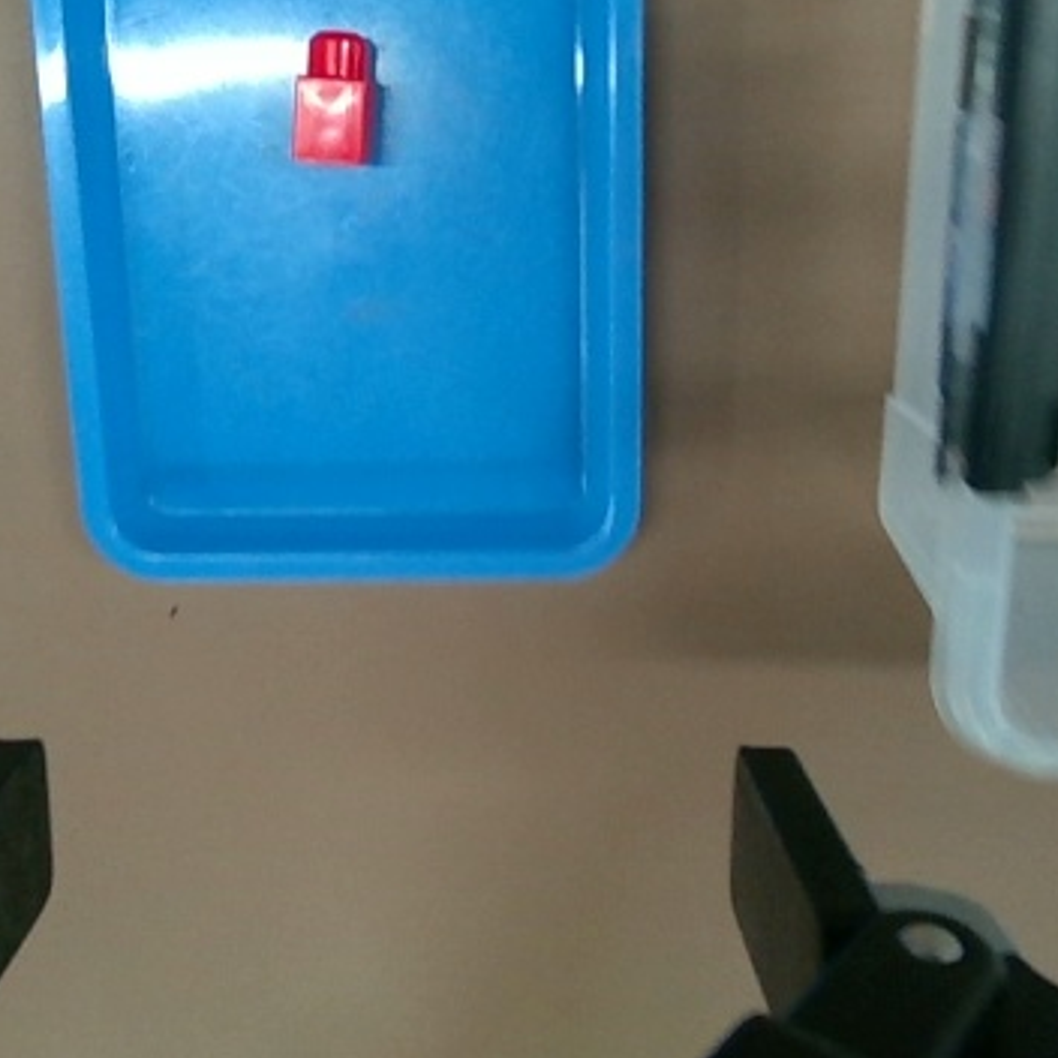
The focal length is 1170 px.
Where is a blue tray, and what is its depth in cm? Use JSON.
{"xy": [344, 368], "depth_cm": 56.2}
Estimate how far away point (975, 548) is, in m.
0.393
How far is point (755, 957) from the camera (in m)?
0.138
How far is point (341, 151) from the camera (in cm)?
51.0
